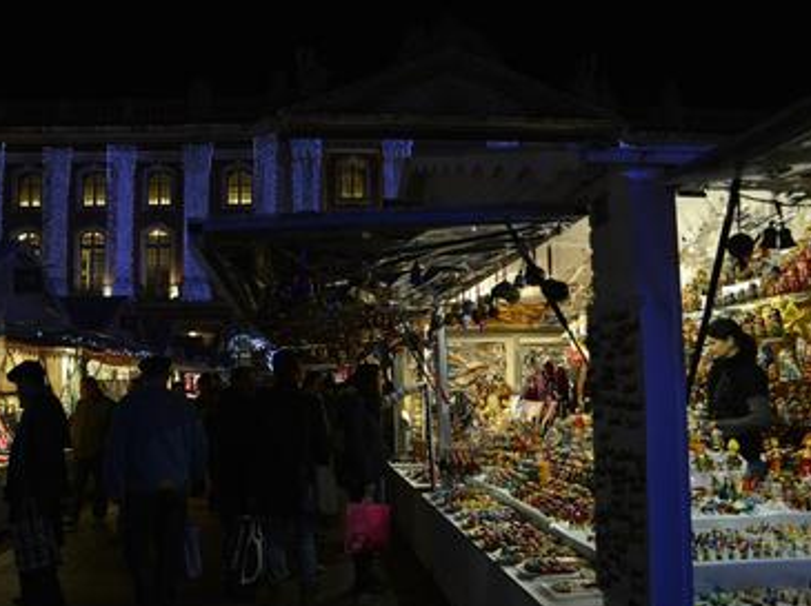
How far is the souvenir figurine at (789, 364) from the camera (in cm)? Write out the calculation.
Edge pixels: (781, 349), (794, 381)
Physical size ≈ 24.3 cm
Size in pixels = √((794 − 781)² + (381 − 349)²) = 35 px
Focal length ≈ 870 px
Distance from the camera = focal length × physical size ÷ size in pixels = 870 × 24.3 ÷ 35 = 604.0 cm
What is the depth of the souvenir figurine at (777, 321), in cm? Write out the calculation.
Edge pixels: (776, 308), (777, 337)
Physical size ≈ 21.3 cm
Size in pixels = √((777 − 776)² + (337 − 308)²) = 29 px
Distance from the camera = focal length × physical size ÷ size in pixels = 870 × 21.3 ÷ 29 = 639.0 cm
